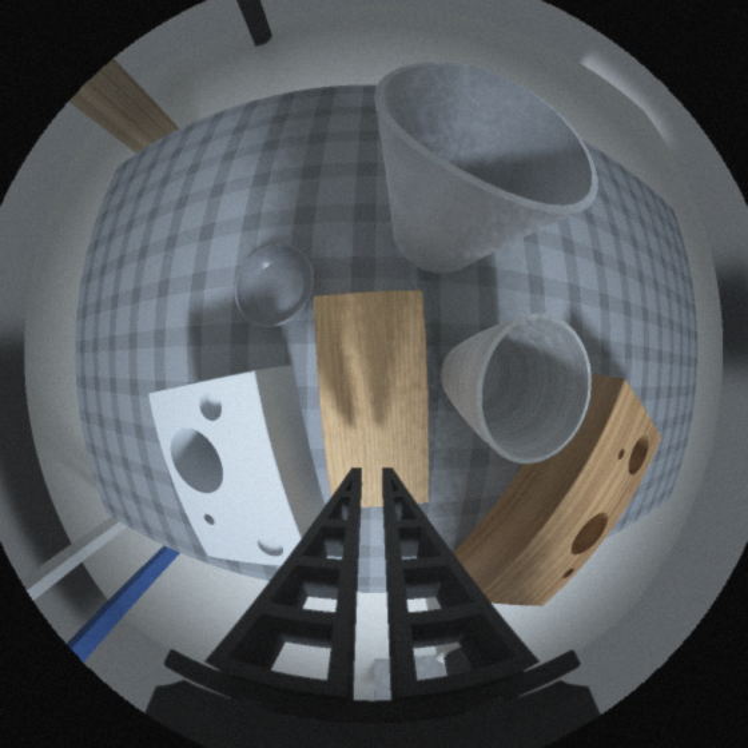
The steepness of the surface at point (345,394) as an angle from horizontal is 0 degrees.
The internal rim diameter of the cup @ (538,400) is 2.2 inches.
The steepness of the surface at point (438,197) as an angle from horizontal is 83 degrees.
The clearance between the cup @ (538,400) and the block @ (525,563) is 2.0 inches.
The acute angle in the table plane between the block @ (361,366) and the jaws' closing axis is 87 degrees.
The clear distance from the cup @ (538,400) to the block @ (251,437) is 3.4 inches.
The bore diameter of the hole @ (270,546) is 0.6 inches.
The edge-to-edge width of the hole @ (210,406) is 0.6 inches.
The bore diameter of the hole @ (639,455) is 1.3 inches.
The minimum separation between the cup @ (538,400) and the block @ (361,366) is 0.4 inches.
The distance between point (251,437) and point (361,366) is 2.5 inches.
